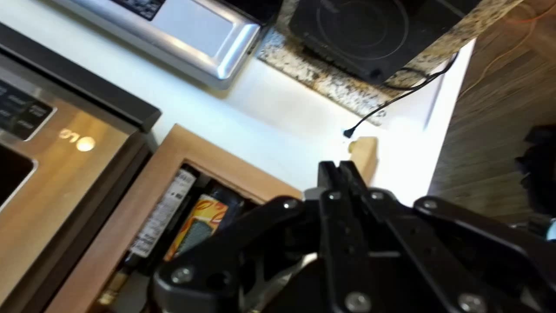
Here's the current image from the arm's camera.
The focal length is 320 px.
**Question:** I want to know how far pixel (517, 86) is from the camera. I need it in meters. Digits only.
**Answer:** 1.886

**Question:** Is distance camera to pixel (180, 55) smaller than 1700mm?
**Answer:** yes

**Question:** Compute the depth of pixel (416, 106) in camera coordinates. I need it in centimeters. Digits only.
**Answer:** 101.5

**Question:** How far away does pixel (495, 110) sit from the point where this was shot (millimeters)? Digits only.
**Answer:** 2124

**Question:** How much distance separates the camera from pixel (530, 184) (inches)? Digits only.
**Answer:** 83.5

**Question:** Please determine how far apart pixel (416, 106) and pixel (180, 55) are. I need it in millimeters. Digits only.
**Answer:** 726

